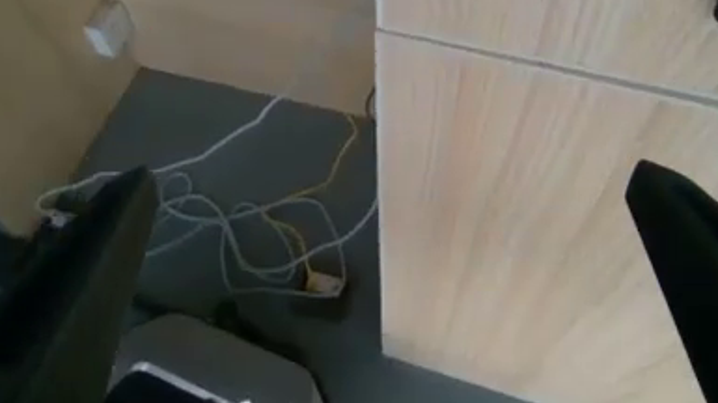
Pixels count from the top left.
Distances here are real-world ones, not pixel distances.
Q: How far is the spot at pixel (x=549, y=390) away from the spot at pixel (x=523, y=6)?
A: Approx. 737 millimeters
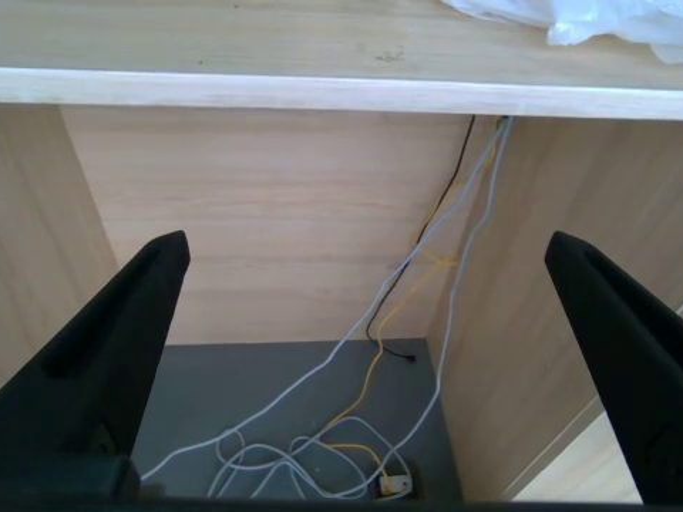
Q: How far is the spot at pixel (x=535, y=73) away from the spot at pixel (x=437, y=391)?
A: Approx. 979 millimeters
